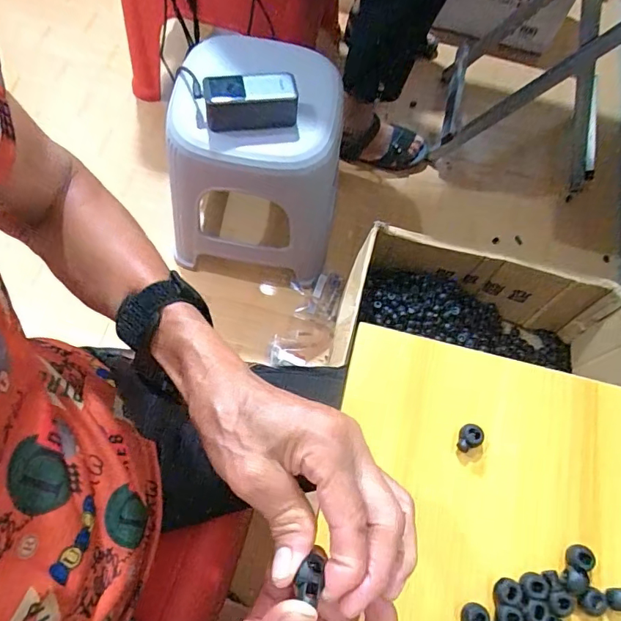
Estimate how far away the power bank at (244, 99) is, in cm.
65.9
